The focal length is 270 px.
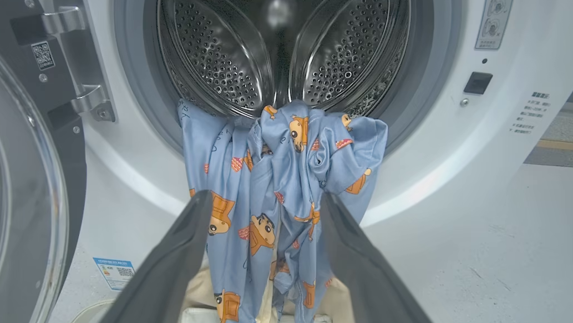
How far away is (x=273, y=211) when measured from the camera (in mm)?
326

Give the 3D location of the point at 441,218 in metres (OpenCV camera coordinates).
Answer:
(0.220, 0.082, 0.383)

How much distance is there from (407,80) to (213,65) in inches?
18.88

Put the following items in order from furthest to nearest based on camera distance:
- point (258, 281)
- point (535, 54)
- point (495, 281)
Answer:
point (495, 281)
point (258, 281)
point (535, 54)

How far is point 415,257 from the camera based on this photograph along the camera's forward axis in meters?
0.434

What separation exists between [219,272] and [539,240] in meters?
0.972

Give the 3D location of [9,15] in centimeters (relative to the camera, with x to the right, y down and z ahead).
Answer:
(-20.5, -11.0, 19.2)

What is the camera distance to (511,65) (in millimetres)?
283

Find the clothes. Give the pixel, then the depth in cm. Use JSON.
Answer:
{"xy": [281, 198], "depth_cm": 31.6}

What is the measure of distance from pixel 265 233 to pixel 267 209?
30 mm

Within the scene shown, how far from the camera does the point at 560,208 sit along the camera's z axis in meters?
0.933

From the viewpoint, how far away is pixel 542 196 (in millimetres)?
982

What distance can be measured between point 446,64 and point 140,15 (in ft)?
0.988

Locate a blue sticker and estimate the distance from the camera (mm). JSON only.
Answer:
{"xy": [112, 273], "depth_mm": 456}

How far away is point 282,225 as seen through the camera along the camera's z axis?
336 millimetres

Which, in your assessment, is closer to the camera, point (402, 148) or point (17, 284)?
point (17, 284)

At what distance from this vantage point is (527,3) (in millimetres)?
253

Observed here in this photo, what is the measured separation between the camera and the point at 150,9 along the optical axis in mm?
265

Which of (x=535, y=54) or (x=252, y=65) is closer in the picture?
(x=535, y=54)
